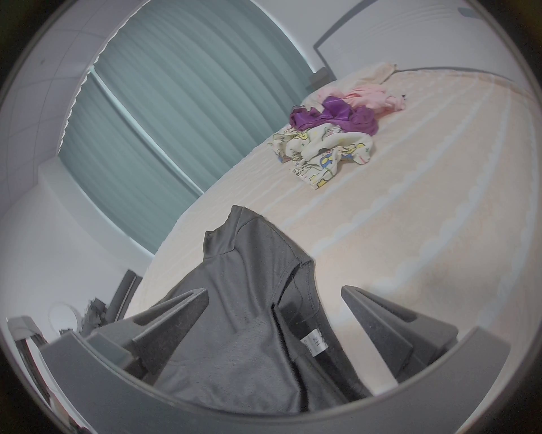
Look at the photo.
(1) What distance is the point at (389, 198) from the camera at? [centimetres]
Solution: 14.3 cm.
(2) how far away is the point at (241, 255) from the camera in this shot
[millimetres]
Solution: 234 mm.
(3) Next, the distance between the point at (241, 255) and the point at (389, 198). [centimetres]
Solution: 22.5 cm.
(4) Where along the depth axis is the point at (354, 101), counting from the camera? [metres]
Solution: 0.268 m.
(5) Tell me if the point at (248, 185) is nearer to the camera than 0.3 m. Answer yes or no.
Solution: No.
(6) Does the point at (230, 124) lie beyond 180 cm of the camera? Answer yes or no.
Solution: No.
